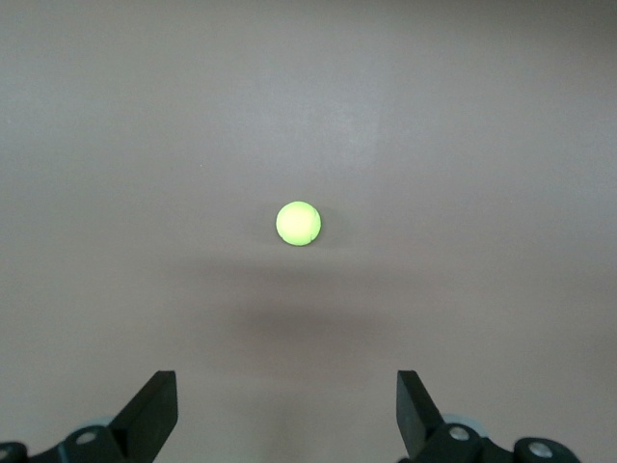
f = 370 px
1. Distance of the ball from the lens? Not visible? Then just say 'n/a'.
21.3 inches.
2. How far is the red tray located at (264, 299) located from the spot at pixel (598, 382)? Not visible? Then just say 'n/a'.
n/a
